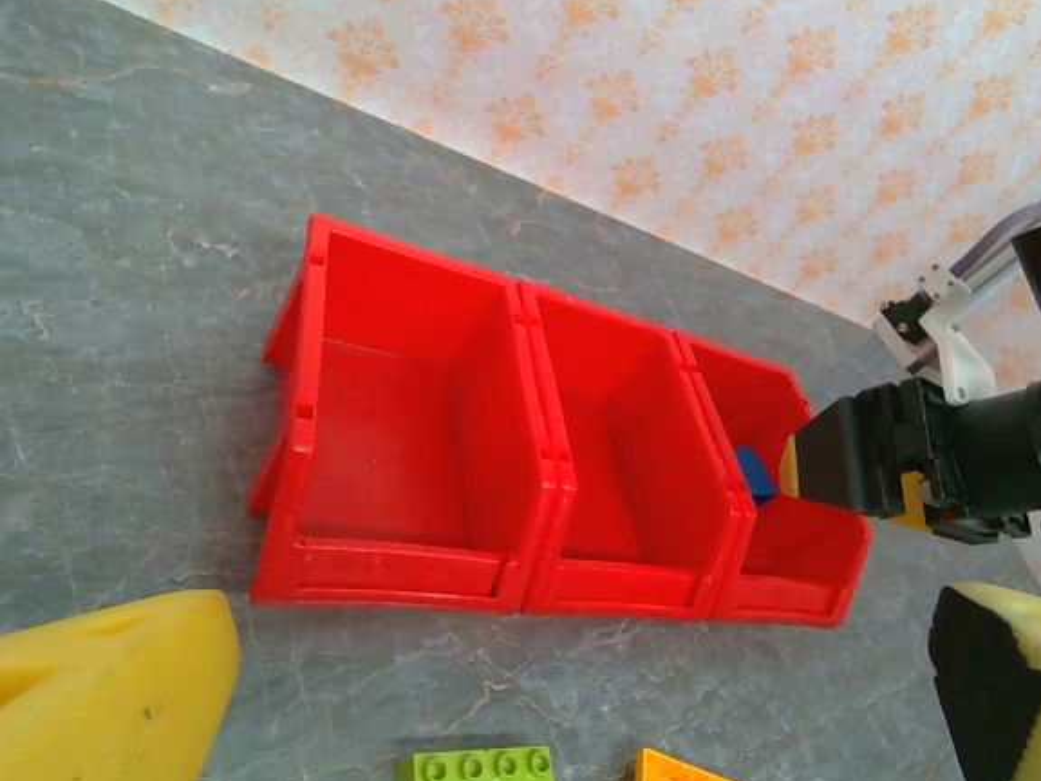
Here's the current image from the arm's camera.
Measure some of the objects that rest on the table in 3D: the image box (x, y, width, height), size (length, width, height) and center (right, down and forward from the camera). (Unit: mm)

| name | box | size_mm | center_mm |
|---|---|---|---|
| red plastic bin | [249, 215, 308, 398] | [172, 119, 80] | [-63, 18, 355] |

